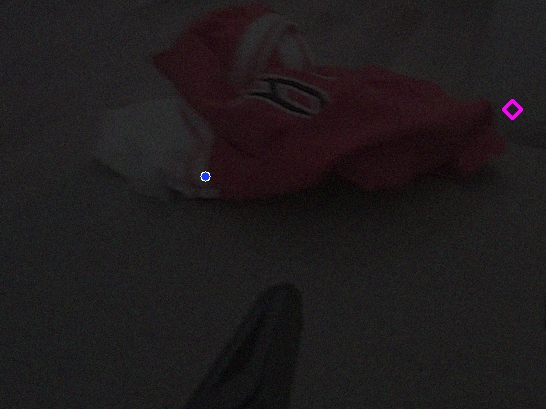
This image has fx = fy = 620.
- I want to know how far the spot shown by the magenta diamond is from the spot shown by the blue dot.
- Roughly 44.6 cm
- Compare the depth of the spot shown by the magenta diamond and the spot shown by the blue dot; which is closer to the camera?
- The spot shown by the blue dot
